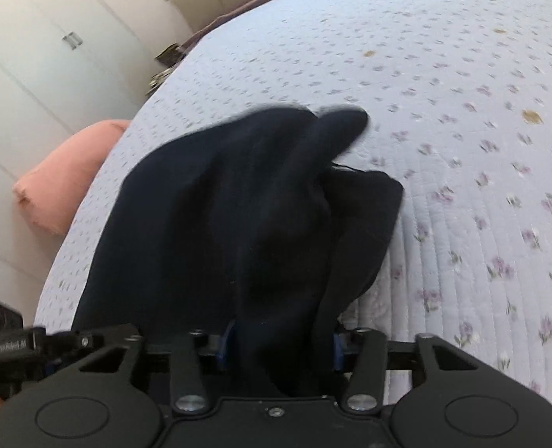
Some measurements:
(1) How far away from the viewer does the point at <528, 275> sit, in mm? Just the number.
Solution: 150
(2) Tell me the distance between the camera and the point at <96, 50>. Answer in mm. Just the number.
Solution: 1416
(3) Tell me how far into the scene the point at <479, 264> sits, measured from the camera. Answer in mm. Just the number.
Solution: 177
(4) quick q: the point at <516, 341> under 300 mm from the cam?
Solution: yes
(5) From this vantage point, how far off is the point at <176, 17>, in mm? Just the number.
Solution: 1554
